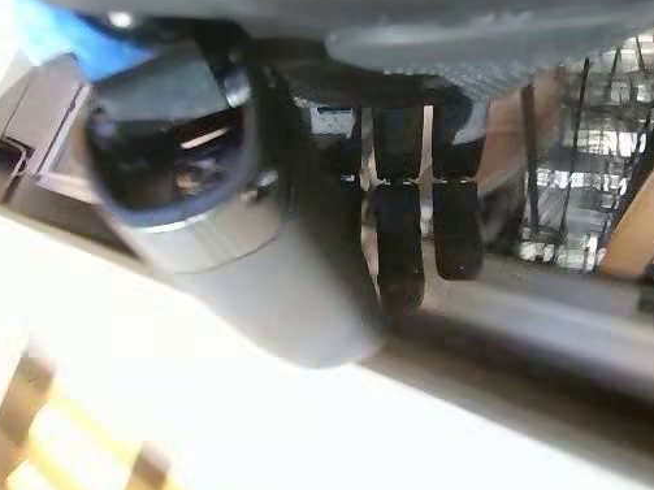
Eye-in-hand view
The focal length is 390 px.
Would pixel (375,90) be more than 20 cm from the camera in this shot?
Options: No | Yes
No
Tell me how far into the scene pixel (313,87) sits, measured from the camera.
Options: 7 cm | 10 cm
7 cm
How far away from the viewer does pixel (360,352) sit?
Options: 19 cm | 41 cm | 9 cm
9 cm
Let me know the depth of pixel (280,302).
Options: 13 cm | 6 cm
6 cm
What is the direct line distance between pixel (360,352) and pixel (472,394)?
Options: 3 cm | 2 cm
3 cm
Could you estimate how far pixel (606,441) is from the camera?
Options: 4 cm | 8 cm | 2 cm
8 cm
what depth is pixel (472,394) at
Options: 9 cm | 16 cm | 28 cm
9 cm
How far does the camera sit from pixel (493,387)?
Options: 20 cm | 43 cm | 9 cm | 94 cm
9 cm
